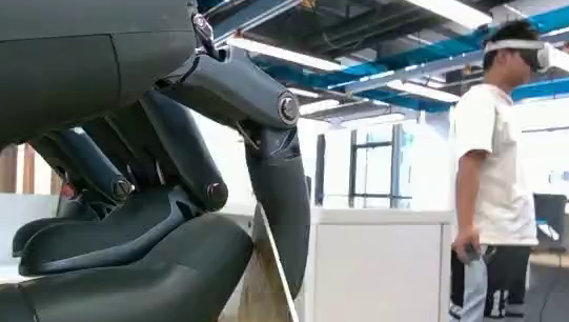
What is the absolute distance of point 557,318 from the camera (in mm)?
2356

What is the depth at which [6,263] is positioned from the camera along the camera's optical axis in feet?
4.530

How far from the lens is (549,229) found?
247.9 cm

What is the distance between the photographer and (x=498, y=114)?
1720 mm

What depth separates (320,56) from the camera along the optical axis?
16.250 feet

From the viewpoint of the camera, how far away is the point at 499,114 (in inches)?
67.84

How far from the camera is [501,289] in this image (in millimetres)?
1716

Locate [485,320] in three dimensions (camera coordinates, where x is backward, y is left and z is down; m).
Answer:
(-1.723, -0.766, 0.611)

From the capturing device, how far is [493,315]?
1726 mm

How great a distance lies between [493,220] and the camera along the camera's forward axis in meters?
1.695

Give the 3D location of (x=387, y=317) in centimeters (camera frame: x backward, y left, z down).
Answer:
(-48.5, -11.1, 17.0)

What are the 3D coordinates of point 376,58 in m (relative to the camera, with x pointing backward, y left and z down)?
(-5.257, -1.020, -1.148)
